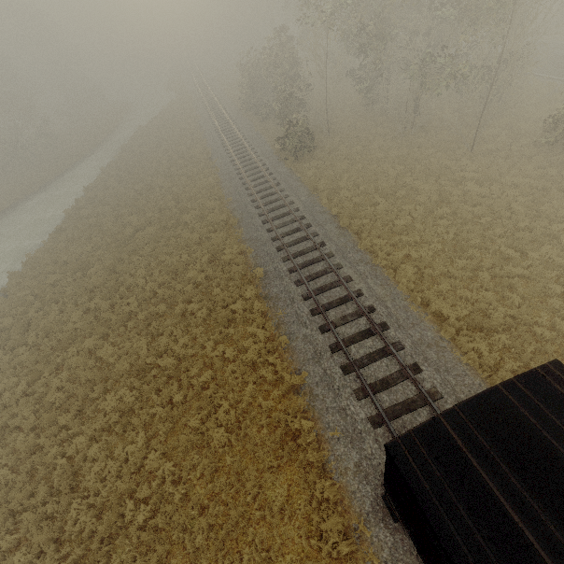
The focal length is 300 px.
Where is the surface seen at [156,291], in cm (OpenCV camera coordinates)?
(-742, 56, 1763)

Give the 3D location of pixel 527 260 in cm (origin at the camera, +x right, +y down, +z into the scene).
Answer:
(1072, -94, 1310)

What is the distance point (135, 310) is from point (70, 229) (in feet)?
45.2

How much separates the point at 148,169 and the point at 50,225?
10387 millimetres

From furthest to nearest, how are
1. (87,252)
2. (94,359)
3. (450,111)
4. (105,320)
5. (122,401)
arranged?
(450,111) > (87,252) > (105,320) > (94,359) > (122,401)

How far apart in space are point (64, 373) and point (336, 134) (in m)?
25.5

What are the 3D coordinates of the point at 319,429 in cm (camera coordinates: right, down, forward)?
(128, 497, 1025)

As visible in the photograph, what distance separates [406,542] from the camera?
7.85m

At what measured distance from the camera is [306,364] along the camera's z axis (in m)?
11.8

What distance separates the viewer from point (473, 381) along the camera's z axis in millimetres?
10078

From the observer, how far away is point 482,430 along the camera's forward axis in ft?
15.5

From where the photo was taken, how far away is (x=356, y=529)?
330 inches

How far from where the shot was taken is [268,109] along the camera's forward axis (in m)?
31.9

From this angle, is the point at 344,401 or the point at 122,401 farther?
the point at 122,401

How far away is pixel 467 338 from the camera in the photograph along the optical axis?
1129cm

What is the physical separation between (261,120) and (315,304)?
86.9 ft

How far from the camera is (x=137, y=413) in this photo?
12.4m

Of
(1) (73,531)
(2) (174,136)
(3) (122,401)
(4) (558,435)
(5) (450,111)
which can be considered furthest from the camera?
(2) (174,136)

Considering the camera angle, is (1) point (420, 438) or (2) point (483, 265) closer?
(1) point (420, 438)

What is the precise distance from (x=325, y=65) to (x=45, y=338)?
26.7m

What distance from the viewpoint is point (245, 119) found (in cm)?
3440

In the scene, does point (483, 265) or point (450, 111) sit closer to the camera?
point (483, 265)
